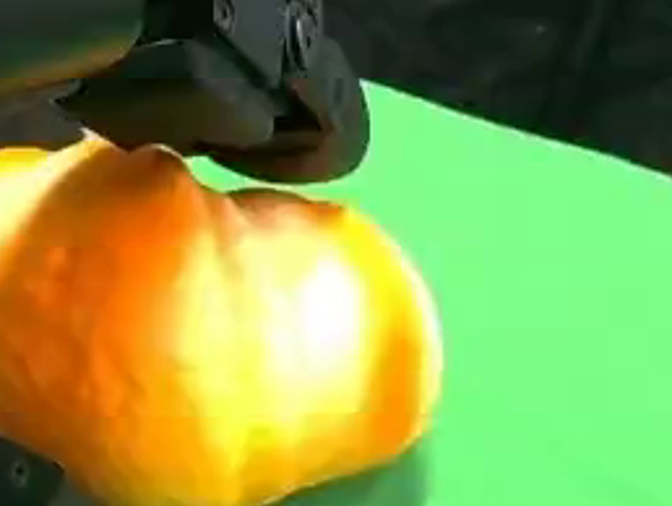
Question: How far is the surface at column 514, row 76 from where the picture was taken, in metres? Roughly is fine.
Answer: 0.89 m or so.

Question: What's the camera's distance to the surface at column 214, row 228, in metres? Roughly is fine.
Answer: That's 0.14 m.

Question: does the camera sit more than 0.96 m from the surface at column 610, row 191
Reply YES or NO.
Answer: NO

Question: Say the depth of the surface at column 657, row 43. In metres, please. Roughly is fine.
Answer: Its depth is about 0.85 m.

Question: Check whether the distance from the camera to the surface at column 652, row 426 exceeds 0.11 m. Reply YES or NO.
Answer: YES

